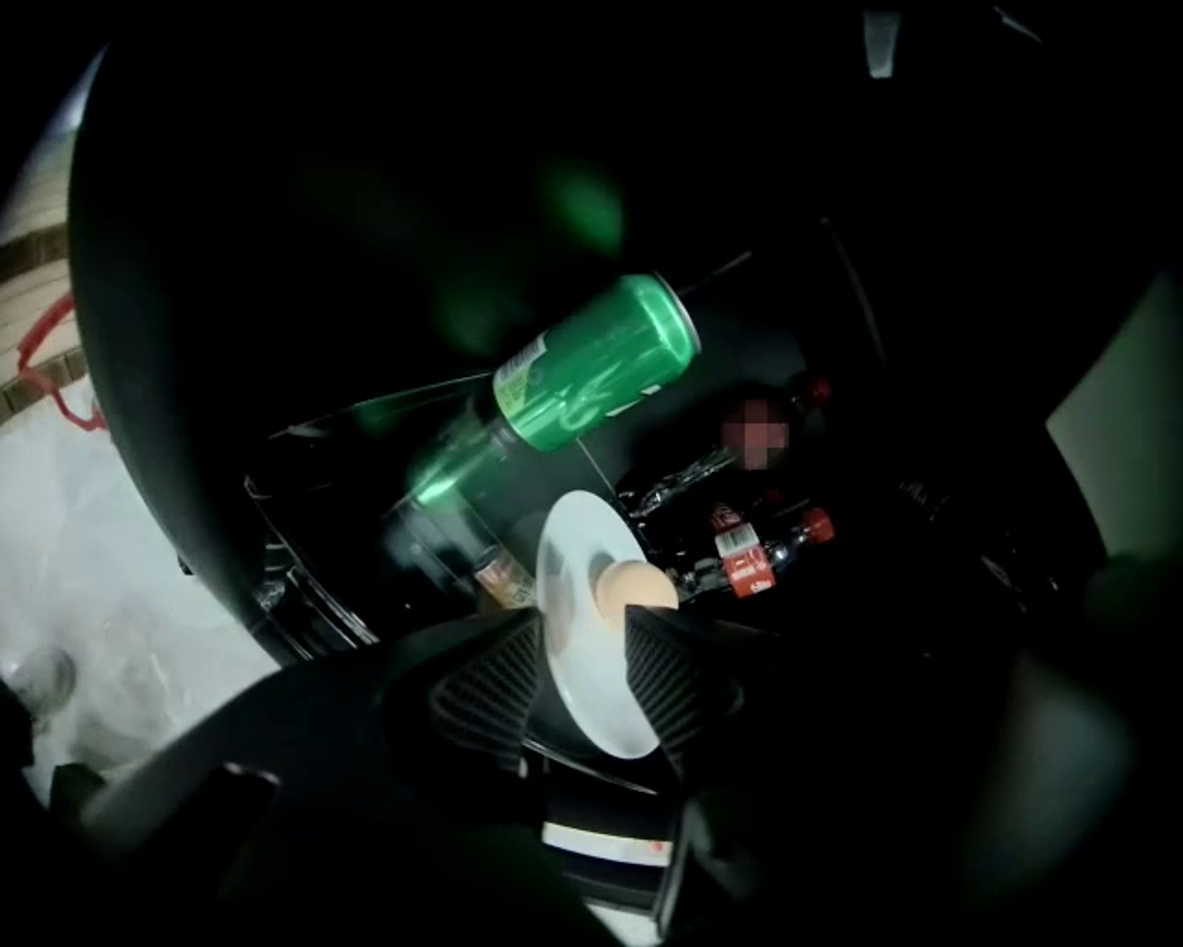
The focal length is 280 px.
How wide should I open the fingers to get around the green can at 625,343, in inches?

2.3

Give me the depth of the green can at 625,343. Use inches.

5.0

